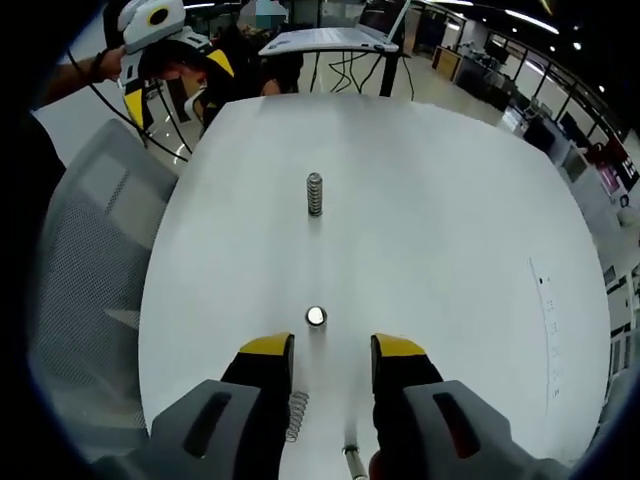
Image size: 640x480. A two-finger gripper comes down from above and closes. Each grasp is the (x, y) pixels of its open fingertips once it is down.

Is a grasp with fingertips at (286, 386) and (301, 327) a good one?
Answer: No

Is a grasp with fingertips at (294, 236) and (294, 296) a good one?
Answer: No

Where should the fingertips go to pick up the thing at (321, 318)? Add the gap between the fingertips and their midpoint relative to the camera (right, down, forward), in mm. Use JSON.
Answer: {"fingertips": [[293, 323], [339, 318]], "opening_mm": 37, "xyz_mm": [-9, 62, 163]}

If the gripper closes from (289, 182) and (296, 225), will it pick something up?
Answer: No

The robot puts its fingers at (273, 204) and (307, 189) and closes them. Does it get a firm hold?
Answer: No

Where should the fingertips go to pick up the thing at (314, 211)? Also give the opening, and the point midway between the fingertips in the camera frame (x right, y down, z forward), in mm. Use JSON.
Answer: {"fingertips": [[304, 207], [324, 188]], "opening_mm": 32, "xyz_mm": [-14, -49, 219]}

